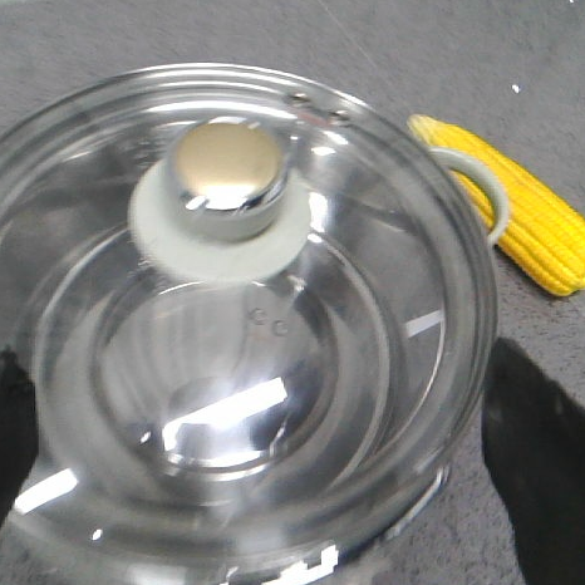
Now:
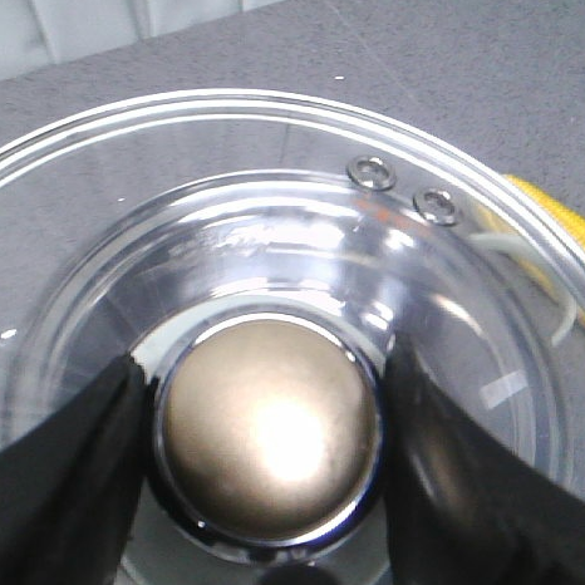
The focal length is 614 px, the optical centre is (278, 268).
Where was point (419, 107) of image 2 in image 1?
[375, 67]
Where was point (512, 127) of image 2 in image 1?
[461, 91]
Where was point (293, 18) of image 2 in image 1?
out of view
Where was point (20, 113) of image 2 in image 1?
out of view
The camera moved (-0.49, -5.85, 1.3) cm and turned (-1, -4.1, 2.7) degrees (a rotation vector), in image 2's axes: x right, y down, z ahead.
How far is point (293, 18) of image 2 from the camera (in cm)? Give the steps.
Same point in image 1: out of view, so can't triangulate
Estimated depth ~ 63.6 cm
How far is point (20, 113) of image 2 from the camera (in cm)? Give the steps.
Same point in image 1: out of view, so can't triangulate
Estimated depth ~ 55.1 cm
